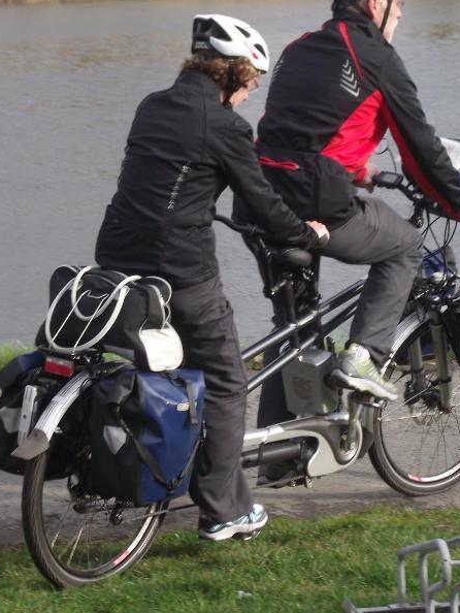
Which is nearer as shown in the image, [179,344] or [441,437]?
[179,344]

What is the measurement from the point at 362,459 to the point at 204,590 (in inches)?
122

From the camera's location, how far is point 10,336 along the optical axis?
15.4m

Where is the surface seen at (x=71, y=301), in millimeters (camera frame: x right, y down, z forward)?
(-470, -14, 8657)

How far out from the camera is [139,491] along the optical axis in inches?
341

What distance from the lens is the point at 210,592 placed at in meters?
8.72

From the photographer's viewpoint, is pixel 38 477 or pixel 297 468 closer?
pixel 38 477

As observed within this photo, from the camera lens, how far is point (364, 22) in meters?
9.87

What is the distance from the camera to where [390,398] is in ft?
34.0

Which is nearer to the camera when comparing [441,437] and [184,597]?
[184,597]

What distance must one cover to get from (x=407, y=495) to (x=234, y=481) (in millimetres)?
1581

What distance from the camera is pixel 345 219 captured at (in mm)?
9927

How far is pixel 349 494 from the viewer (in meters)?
11.0

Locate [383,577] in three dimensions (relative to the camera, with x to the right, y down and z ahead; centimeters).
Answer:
(47, 83, 893)

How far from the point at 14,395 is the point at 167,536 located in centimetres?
142

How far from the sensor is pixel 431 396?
11.2 meters

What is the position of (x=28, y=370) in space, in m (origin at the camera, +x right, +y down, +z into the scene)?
(-0.61, 0.19, 8.80)

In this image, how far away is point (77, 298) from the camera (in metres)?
8.69

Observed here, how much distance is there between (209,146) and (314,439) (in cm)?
178

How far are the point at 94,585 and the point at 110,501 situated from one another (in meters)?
0.92

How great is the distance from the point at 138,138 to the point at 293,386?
1.76m
